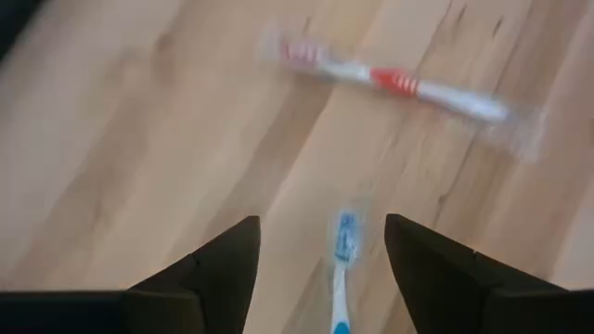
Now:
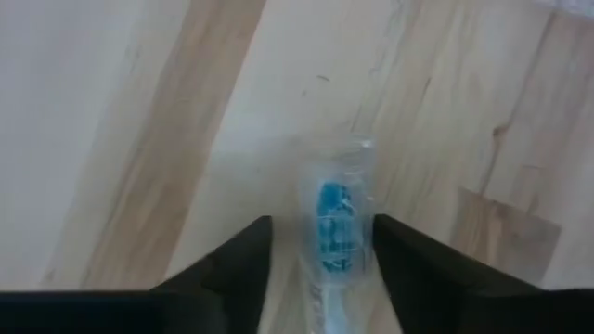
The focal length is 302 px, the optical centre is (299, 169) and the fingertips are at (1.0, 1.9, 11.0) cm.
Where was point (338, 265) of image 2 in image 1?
[345, 257]
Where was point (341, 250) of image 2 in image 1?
[348, 248]
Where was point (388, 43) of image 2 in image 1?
[383, 147]
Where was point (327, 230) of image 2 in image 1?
[341, 238]
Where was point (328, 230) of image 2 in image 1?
[342, 237]
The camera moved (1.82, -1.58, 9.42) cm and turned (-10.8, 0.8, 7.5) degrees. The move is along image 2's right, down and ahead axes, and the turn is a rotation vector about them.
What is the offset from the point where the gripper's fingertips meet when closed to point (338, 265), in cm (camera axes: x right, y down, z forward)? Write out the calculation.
Match in image 1: (345, 257)
Lens distortion: small
Without the rotation = (345, 257) rotated by (10.8, -0.8, -7.5) degrees = (346, 192)
Parallax in y = 192 − 265 = -73 px
Pixels from centre = 192 − 169 = 23 px
Depth = (focal length × move down − pixels from centre × move ahead) ÷ parallax = (302 × (-1.58) − 23 × 9.42) ÷ (-73) = (-477.16 − 216.66) ÷ (-73) = -693.82 ÷ (-73) = 9.5 cm
Right of the camera = (x − centre x) × depth ÷ focal length = (338 − 299) × 9.5 ÷ 302 = 1.2 cm
Down from the camera = (y − centre y) × depth ÷ focal length = (265 − 169) × 9.5 ÷ 302 = 3.0 cm
Offset = (right, down, depth) − fingertips = (1.2, 3.0, 9.5) − (1.0, 1.9, 11.0) = (0.2, 1.1, -1.5) cm
Between the fingers? yes
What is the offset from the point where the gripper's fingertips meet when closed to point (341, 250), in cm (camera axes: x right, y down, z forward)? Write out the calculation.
Match in image 1: (348, 248)
Lens distortion: small
Without the rotation = (348, 248) rotated by (10.8, -0.8, -7.5) degrees = (348, 183)
Parallax in y = 183 − 250 = -67 px
Pixels from centre = 183 − 169 = 14 px
Depth = (focal length × move down − pixels from centre × move ahead) ÷ parallax = (302 × (-1.58) − 14 × 9.42) ÷ (-67) = (-477.16 − 131.88) ÷ (-67) = -609.04 ÷ (-67) = 9.1 cm
Right of the camera = (x − centre x) × depth ÷ focal length = (341 − 299) × 9.1 ÷ 302 = 1.3 cm
Down from the camera = (y − centre y) × depth ÷ focal length = (250 − 169) × 9.1 ÷ 302 = 2.4 cm
Offset = (right, down, depth) − fingertips = (1.3, 2.4, 9.1) − (1.0, 1.9, 11.0) = (0.3, 0.5, -1.9) cm
Between the fingers? yes
